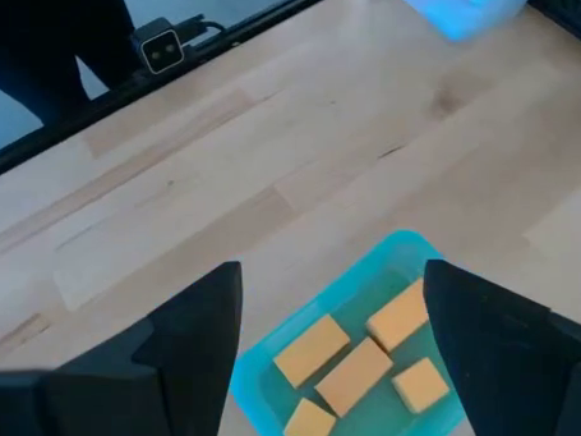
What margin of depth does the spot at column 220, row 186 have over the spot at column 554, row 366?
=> 14.6 inches
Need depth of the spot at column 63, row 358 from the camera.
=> 14.3 inches
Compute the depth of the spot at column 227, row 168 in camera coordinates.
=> 17.3 inches
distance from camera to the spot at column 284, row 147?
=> 17.6 inches
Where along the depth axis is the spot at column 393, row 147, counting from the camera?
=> 17.4 inches
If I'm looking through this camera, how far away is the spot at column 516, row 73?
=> 18.8 inches
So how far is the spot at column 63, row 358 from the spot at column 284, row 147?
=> 11.4 inches
